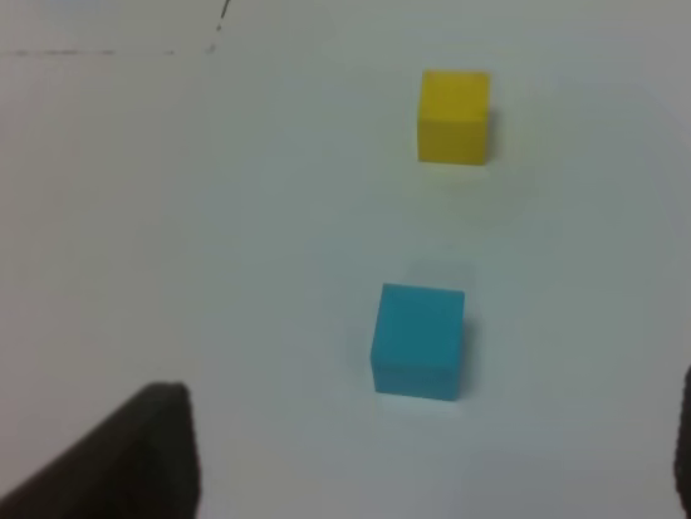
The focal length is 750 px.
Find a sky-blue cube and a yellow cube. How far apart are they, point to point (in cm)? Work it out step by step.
Sky-blue cube: pixel (417, 342), depth ≈ 34.1 cm
Yellow cube: pixel (452, 118), depth ≈ 42.9 cm
Offset across the image ≈ 11.5 cm
Depth offset = 42.9 - 34.1 = 8.8 cm
Total distance = √(offset across the image² + depth offset²) = √(11.5² + 8.8²) = 14.5 cm
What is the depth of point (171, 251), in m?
0.420
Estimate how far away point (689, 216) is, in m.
0.427
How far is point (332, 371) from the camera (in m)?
0.374
